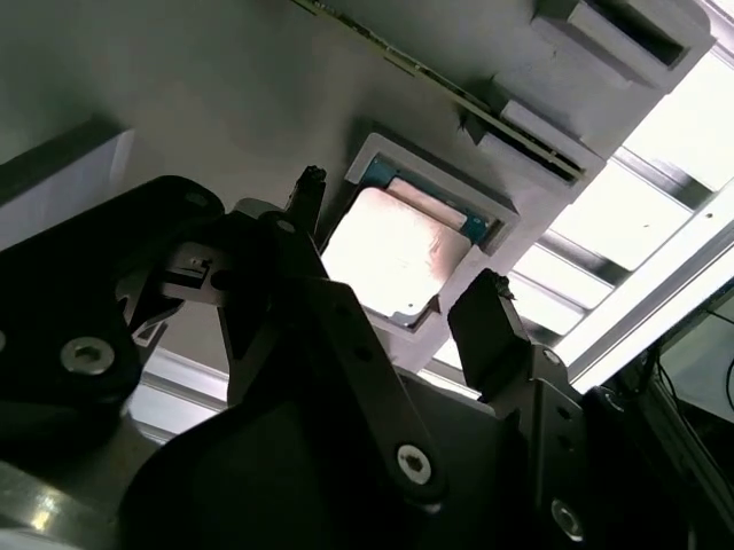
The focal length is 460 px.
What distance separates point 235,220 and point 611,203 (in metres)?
0.14

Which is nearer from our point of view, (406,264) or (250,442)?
(250,442)

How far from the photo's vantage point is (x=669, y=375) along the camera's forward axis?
1.17m

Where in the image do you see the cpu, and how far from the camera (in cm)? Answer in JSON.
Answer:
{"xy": [395, 253], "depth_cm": 15.5}

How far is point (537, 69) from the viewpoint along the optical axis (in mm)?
135

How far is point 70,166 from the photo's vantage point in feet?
0.41

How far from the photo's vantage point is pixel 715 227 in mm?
171

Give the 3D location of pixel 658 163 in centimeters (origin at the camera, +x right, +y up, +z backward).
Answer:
(10.3, 3.8, -15.8)

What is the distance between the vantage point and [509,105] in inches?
4.70

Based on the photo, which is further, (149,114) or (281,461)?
(149,114)

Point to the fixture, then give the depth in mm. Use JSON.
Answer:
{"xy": [465, 191], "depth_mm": 146}

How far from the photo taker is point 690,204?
16.7cm

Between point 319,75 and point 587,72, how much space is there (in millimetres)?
81

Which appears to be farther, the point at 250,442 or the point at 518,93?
the point at 518,93

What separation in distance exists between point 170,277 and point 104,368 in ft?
0.12

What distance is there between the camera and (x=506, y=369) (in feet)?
0.40

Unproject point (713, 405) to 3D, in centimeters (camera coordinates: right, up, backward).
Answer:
(95.4, -36.2, -123.0)

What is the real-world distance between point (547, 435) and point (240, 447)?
0.177 ft

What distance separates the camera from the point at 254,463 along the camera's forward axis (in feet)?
0.20
